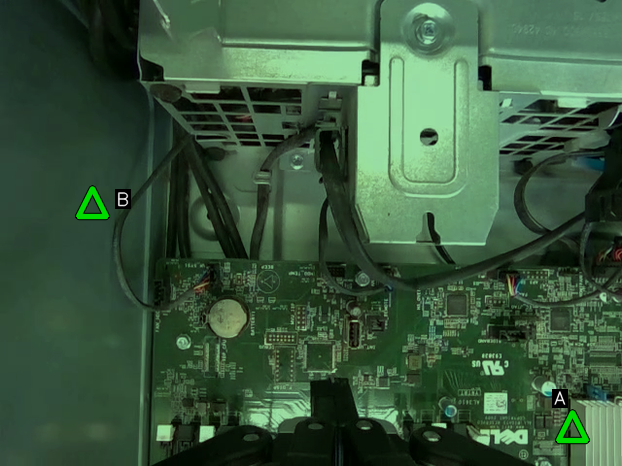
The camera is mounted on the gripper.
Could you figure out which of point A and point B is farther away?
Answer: Point A.
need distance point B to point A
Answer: 10.2 inches.
